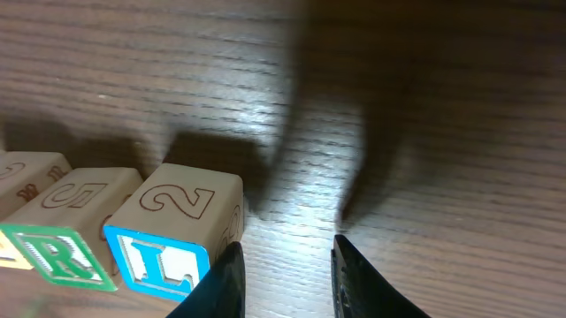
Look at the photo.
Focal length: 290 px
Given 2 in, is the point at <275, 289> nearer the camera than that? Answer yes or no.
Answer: no
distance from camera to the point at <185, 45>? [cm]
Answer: 7.6 cm
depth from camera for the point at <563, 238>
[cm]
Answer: 8.5 cm
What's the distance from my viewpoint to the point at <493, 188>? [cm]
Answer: 8.1 cm
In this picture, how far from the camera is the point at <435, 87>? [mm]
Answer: 69 mm
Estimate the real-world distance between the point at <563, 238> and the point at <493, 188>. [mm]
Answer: 29 mm
